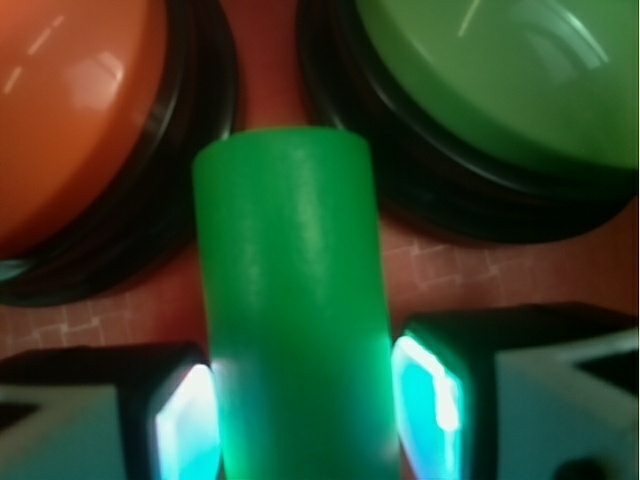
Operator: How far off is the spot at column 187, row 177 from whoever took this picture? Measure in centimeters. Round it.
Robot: 6 cm
